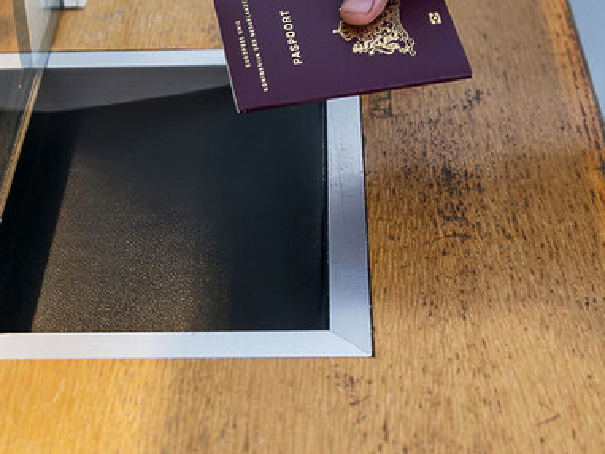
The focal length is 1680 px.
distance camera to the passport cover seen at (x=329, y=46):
86.1 centimeters
